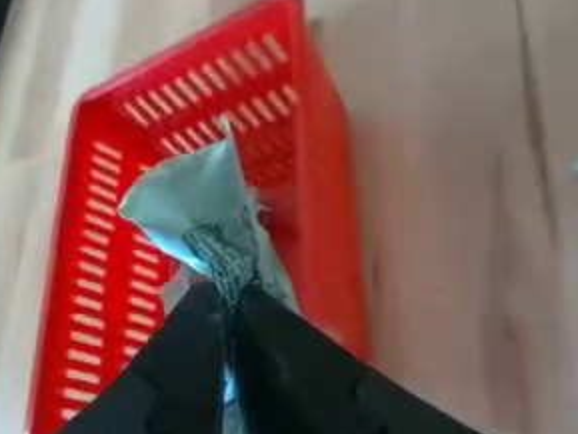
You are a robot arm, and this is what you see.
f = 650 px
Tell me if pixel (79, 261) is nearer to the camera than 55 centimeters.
yes
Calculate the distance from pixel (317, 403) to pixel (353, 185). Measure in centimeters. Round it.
18 centimeters or so.
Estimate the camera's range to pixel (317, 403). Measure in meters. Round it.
Maybe 0.07 meters.
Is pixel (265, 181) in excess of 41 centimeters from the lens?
no
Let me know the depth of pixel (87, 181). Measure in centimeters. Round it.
About 26 centimeters from the camera.
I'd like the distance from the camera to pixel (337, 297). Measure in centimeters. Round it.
It's 19 centimeters away.
